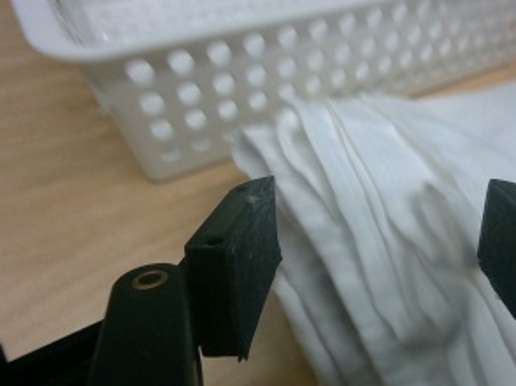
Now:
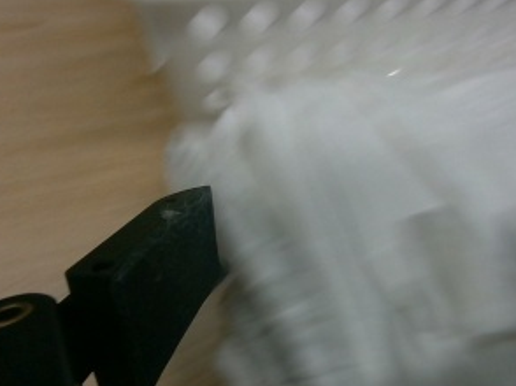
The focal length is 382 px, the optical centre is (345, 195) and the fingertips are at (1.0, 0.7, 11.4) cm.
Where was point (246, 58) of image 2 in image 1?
[127, 69]
